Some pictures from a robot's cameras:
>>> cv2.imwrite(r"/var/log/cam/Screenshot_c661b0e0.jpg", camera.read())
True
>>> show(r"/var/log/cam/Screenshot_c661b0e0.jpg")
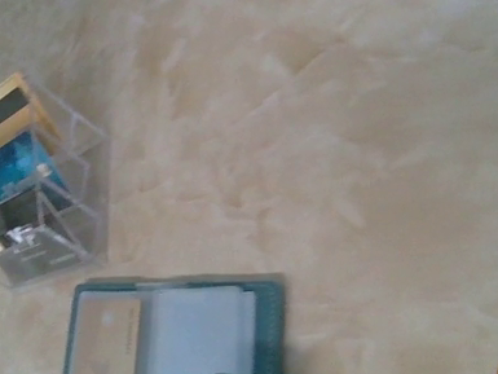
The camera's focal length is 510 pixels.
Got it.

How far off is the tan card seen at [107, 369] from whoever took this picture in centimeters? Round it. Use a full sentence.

The tan card seen at [107, 369] has a depth from the camera of 28 cm.

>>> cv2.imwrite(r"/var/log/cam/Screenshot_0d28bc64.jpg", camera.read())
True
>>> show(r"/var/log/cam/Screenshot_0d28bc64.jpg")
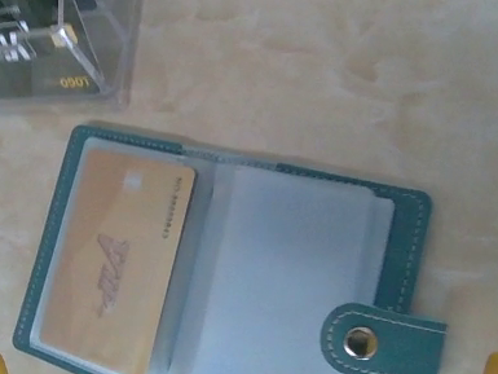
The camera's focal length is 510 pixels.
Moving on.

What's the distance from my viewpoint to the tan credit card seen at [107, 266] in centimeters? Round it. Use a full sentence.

The camera is separated from the tan credit card seen at [107, 266] by 21 cm.

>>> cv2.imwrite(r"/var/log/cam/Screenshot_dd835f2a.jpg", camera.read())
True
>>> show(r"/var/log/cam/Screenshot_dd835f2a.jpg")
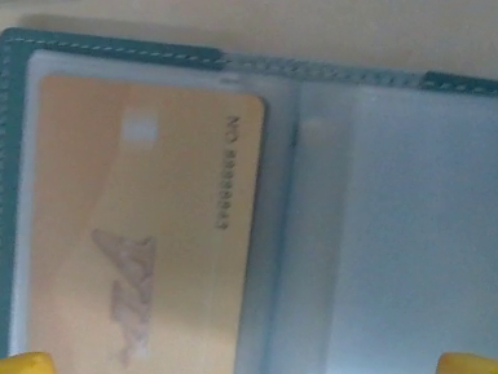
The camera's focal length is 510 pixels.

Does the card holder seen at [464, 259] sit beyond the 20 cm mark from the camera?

nope

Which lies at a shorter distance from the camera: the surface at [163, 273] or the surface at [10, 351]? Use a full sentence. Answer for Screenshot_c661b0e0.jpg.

From the camera's viewpoint, the closer of the surface at [163, 273] and the surface at [10, 351] is the surface at [163, 273].

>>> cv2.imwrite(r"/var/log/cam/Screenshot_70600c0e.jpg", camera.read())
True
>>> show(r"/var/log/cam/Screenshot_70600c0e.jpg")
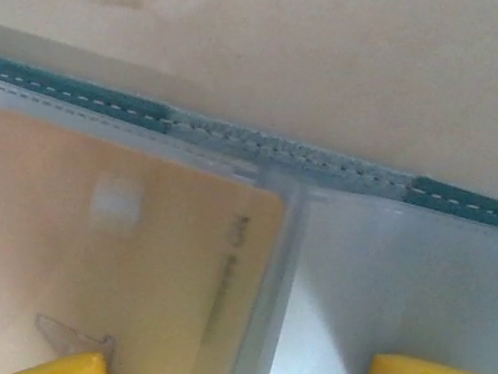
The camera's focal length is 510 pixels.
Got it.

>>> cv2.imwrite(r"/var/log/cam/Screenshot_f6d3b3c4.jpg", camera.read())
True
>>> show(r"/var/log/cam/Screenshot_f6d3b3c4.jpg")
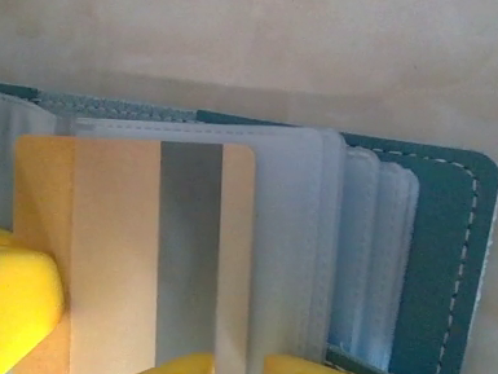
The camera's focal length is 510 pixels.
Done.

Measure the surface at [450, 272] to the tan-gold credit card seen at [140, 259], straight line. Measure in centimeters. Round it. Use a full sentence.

The distance from the surface at [450, 272] to the tan-gold credit card seen at [140, 259] is 6 cm.

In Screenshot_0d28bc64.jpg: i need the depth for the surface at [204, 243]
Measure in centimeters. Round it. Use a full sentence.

The distance from the camera to the surface at [204, 243] comes out to 19 cm.

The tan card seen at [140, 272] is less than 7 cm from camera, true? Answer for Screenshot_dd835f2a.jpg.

nope

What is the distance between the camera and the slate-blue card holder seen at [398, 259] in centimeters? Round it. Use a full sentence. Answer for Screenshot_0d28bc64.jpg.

Looking through the camera, the slate-blue card holder seen at [398, 259] is about 17 cm away.

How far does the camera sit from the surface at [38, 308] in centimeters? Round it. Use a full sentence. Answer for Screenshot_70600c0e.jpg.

By my estimate, the surface at [38, 308] is 9 cm from the camera.

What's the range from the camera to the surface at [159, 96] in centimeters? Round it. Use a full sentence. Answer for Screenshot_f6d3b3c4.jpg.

The distance from the camera to the surface at [159, 96] comes out to 11 cm.

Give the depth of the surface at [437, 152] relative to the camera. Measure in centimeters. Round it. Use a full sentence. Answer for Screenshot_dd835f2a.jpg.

Relative to the camera, the surface at [437, 152] sits at a depth of 10 cm.

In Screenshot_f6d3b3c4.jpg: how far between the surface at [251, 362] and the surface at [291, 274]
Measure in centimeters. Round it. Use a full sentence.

Going straight from the surface at [251, 362] to the surface at [291, 274] covers 2 cm.

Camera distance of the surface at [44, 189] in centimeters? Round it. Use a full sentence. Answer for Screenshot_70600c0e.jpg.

The z-distance from the camera to the surface at [44, 189] is 9 cm.

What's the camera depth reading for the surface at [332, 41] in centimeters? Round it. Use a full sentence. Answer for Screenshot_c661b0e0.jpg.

From the lens, the surface at [332, 41] is about 26 cm away.

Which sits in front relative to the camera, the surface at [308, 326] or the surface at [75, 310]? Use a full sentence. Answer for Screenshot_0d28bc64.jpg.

Of the surface at [75, 310] and the surface at [308, 326], the one nearer the lens is the surface at [308, 326].

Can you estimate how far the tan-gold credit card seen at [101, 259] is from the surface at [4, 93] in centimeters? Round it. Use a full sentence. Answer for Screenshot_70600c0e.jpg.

The direct distance between the surface at [4, 93] and the tan-gold credit card seen at [101, 259] works out to 3 cm.

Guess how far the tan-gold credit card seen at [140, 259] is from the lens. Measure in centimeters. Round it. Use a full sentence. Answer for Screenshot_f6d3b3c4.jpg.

The camera is separated from the tan-gold credit card seen at [140, 259] by 10 cm.

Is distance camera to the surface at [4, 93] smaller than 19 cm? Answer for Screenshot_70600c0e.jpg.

yep

